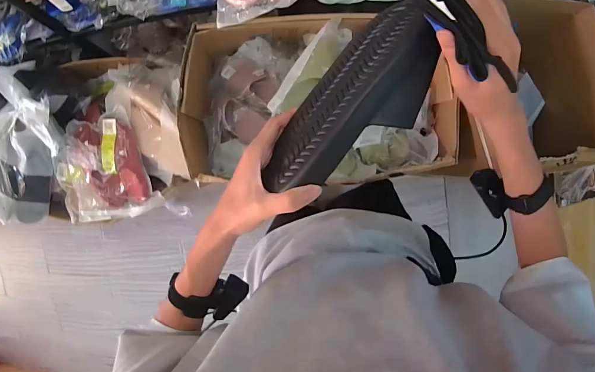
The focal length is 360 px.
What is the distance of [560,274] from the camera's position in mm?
353

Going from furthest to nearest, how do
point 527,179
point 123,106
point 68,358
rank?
point 68,358 > point 123,106 > point 527,179

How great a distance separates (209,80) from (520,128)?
3.083ft

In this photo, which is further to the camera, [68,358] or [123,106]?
[68,358]

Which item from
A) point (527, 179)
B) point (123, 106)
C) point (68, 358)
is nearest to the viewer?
point (527, 179)

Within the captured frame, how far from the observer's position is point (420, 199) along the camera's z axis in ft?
5.566

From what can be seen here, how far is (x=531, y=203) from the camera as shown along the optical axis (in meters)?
0.355

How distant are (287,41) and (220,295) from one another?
30.95 inches

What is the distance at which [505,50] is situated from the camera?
0.265 meters

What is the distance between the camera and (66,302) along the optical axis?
1.600m

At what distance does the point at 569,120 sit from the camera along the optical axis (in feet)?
3.333

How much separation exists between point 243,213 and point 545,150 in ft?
4.430

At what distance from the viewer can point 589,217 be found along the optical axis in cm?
146.3

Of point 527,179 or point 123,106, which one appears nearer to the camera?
point 527,179

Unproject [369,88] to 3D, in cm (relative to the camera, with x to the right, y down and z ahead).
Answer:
(6.5, -8.7, 31.4)

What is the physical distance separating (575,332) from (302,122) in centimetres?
37.2

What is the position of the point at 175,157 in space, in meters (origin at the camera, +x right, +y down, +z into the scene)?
(-0.335, -0.072, 0.951)

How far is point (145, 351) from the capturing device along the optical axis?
33.7 cm

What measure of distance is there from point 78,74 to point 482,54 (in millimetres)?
1180

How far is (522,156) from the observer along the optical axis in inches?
13.01

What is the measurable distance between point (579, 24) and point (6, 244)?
285.9cm

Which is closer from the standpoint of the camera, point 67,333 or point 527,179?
point 527,179

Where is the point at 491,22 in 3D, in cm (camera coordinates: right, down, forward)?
(17.8, -14.3, 27.0)
